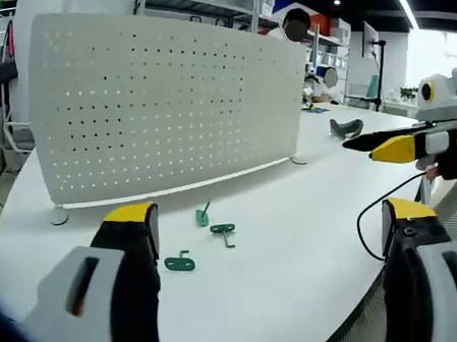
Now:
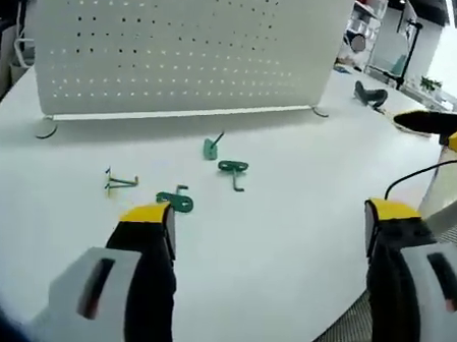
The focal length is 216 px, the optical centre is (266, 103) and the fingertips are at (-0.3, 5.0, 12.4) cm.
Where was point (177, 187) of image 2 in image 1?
[180, 252]
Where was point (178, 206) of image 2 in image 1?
[182, 265]
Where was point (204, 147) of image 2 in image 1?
[195, 216]
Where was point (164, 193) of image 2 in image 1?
[170, 259]
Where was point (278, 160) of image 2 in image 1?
[263, 216]
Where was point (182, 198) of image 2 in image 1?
[185, 260]
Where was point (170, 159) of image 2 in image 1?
[169, 231]
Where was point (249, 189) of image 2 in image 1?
[241, 245]
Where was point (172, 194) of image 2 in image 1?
[177, 258]
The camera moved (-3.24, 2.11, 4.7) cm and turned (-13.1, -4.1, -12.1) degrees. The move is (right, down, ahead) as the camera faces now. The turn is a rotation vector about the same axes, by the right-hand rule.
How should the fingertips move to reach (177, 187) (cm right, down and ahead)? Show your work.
In image 1: (180, 252)
Lens distortion: too large to triangulate
Depth ≈ 24.7 cm
Right of the camera ≈ -11.5 cm
Down from the camera ≈ 10.8 cm
From the fingertips = (right, down, depth) - fingertips = (-11.5, 10.8, 24.7) - (-0.3, 5.0, 12.4) = (-11.2, 5.8, 12.3) cm
Between the fingers? no
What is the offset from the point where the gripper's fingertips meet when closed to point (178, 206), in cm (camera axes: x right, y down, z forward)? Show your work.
In image 1: (182, 265)
Lens distortion: too large to triangulate
Depth ≈ 21.3 cm
Right of the camera ≈ -10.0 cm
Down from the camera ≈ 11.7 cm
From the fingertips = (right, down, depth) - fingertips = (-10.0, 11.7, 21.3) - (-0.3, 5.0, 12.4) = (-9.7, 6.7, 8.9) cm
Between the fingers? no
